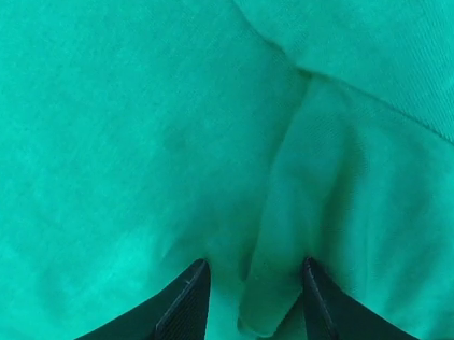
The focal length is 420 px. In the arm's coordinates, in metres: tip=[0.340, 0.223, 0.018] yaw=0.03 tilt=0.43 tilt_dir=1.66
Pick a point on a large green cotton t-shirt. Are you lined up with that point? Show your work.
Large green cotton t-shirt: at (393, 116)
Going straight down, the gripper lands at: (253, 268)
Offset right in the image ~ 0.042 m
Offset up in the image ~ 0.054 m
Image right, in the arm's axes = (cos(yaw), sin(yaw)) = (cos(0.03), sin(0.03)) = (1.000, 0.030)
Image up, in the arm's axes = (-sin(yaw), cos(yaw)) = (-0.030, 1.000)
Move = offset right * image right + offset up * image up = 0.042 * (1.000, 0.030) + 0.054 * (-0.030, 1.000) = (0.040, 0.055) m
New position = tip + move = (0.340, 0.223) + (0.040, 0.055) = (0.380, 0.278) m
Length of the move = sqrt(0.040**2 + 0.055**2) = 0.068 m
Lined up (within 0.02 m)? 0.068 >= 0.02, so no
